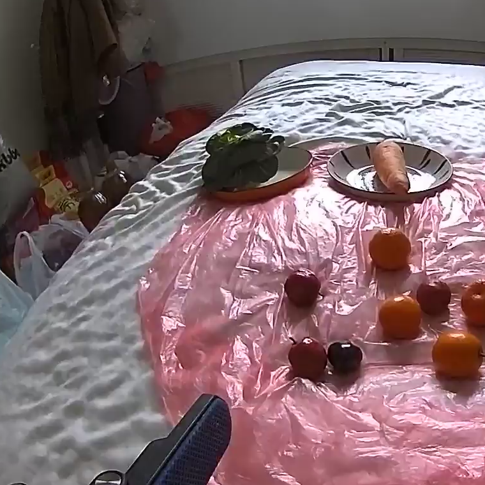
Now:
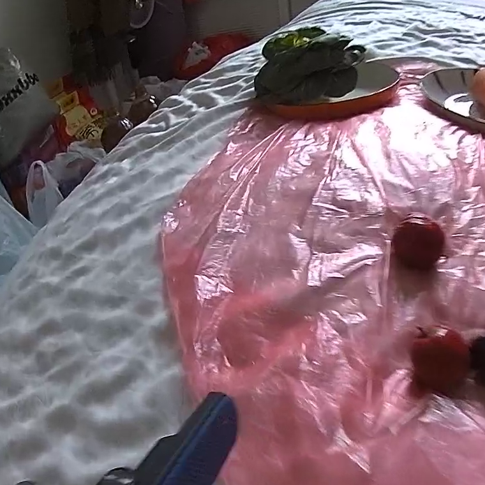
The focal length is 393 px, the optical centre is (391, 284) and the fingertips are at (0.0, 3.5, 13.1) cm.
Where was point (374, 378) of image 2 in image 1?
[265, 370]
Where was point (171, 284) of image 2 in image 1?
[146, 323]
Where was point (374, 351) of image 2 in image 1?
[266, 355]
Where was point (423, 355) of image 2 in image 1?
[294, 355]
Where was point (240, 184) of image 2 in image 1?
[190, 256]
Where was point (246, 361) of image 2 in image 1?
[191, 365]
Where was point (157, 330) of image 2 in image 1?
[137, 352]
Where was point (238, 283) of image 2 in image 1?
[188, 320]
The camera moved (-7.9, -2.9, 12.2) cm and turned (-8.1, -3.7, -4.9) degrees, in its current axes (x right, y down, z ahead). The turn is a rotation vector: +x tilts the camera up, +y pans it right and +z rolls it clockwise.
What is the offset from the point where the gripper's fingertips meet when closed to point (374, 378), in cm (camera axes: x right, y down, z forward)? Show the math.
Same point in image 1: (265, 370)
Lens distortion: too large to triangulate
Estimated depth ≈ 19.5 cm
Right of the camera = (x - centre x) × depth / focal length = (374 - 391) × 19.5 / 393 = -0.8 cm
Down from the camera = (y - centre y) × depth / focal length = (378 - 284) × 19.5 / 393 = 4.7 cm
From the fingertips = (right, down, depth) - fingertips = (-0.8, 4.7, 19.5) - (0.0, 3.5, 13.1) = (-0.8, 1.2, 6.4) cm
Between the fingers? no
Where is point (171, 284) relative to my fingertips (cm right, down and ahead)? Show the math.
Same point in image 1: (146, 323)
Lens distortion: too large to triangulate
Estimated depth ≈ 22.8 cm
Right of the camera ≈ -14.4 cm
Down from the camera ≈ 0.0 cm
From the fingertips = (right, down, depth) - fingertips = (-14.4, 0.0, 22.8) - (0.0, 3.5, 13.1) = (-14.4, -3.5, 9.7) cm
Between the fingers? no
